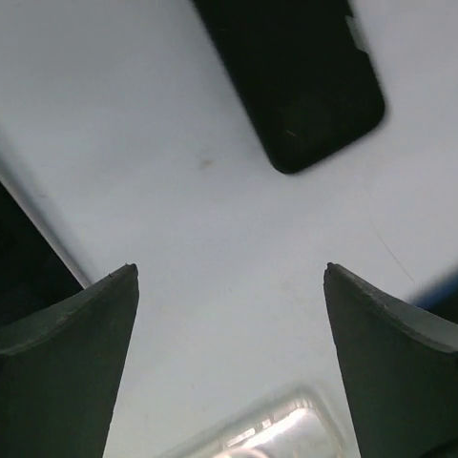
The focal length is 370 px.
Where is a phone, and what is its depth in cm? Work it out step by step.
Position in the image: (296, 59)
Endpoints: (237, 90), (358, 31)
Span in pixels = sqrt((358 - 237)^2 + (90 - 31)^2) = 135 px
Physical span: about 7.6 cm
Distance = focal length * physical span / span in pixels = 370 * 7.6 / 135 = 20.8 cm
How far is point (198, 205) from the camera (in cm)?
21.9
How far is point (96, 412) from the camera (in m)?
0.109
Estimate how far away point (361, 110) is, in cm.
21.4
